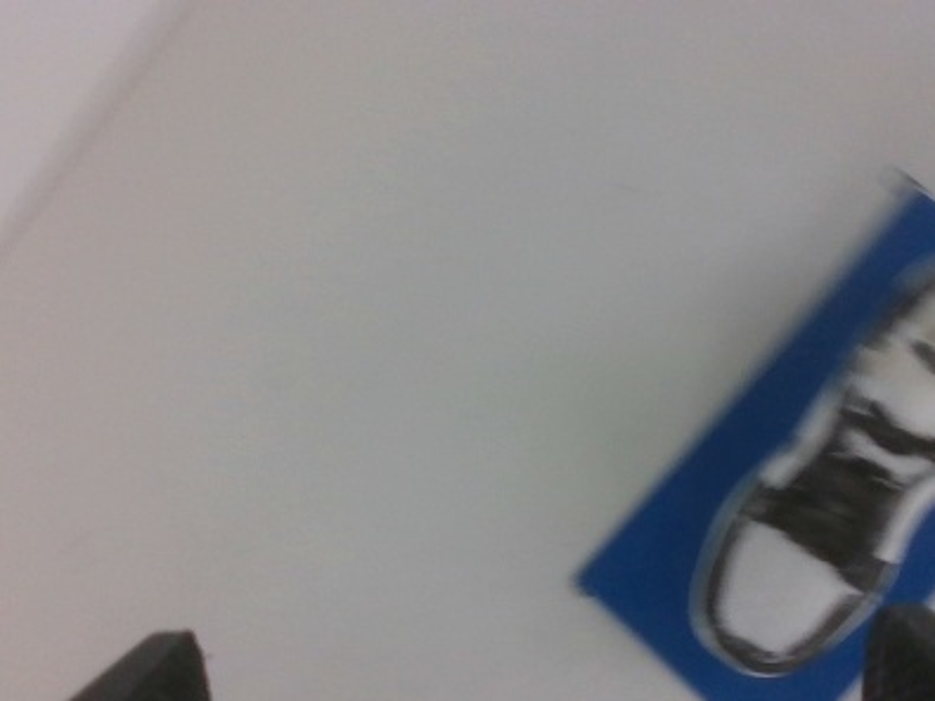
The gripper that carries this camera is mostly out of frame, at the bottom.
Should the end effector go left or right so it's aligned with the shoe? Answer: Right
How far is the shoe beyond where the jaws currently end, along the gripper axis? Measure in cm. Answer: Roughly 20.5cm
